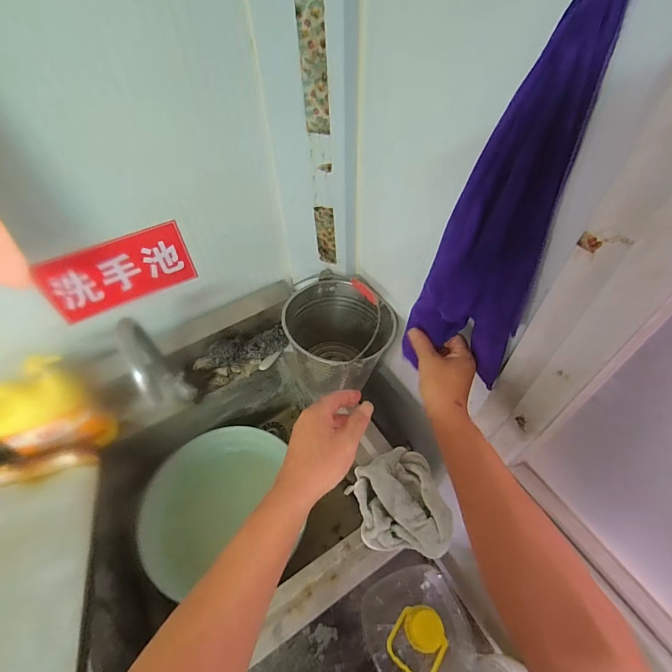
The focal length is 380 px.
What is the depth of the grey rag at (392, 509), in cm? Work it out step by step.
Endpoints: (384, 453), (436, 559)
Actual size ~ 21.1 cm
Size in pixels = sqrt((436 - 384)**2 + (559 - 453)**2) = 118 px
Depth = focal length * actual size / size in pixels = 380 * 21.1 / 118 = 67.9 cm
